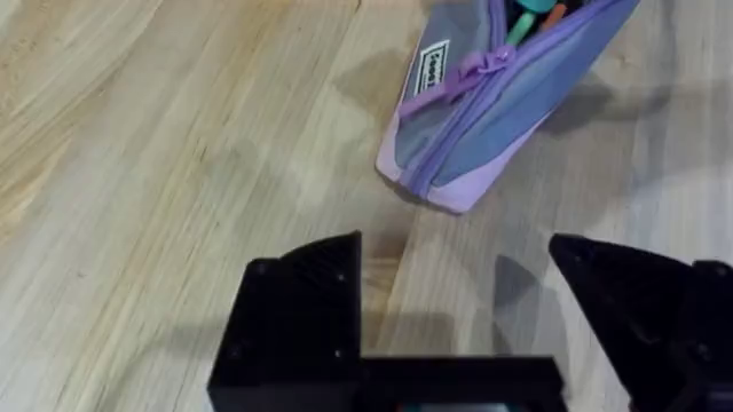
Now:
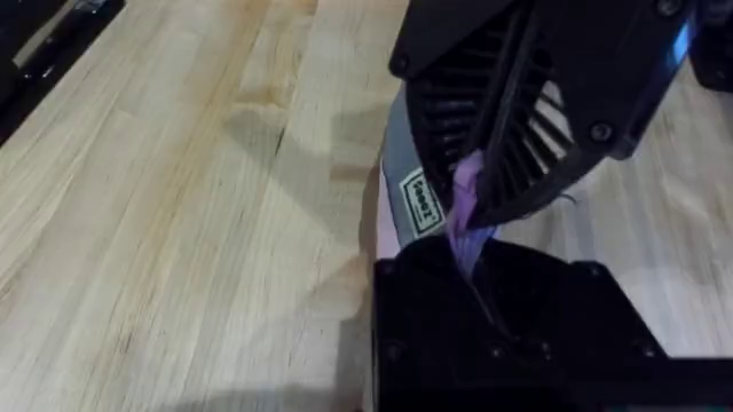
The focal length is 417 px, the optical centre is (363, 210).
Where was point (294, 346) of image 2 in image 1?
[351, 184]
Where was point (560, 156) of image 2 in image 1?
moved
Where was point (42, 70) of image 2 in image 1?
out of view
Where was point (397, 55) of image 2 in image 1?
out of view
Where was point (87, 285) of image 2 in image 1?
[171, 98]
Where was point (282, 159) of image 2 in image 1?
[362, 15]
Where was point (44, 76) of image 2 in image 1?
out of view
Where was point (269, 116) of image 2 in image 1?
out of view
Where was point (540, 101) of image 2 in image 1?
out of view
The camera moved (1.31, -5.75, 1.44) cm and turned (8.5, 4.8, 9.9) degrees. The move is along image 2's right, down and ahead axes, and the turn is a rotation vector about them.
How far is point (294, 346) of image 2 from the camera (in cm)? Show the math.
Match in image 1: (351, 184)
Lens distortion: small
With the camera's turn undone = (351, 184) rotated by (-8.5, -4.8, -9.9) degrees = (317, 251)
Parallax in y = 251 - 346 = -95 px
Pixels from centre = 251 - 210 = 41 px
Depth = (focal length * move down - pixels from centre * move ahead) / parallax = (417 * (-5.75) - 41 * 1.44) / (-95) = (-2397.75 - 59.04) / (-95) = -2456.79 / (-95) = 25.9 cm
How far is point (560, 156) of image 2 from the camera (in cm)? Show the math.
Match in image 1: it moved, so can't triangulate
Estimated depth: about 13.9 cm
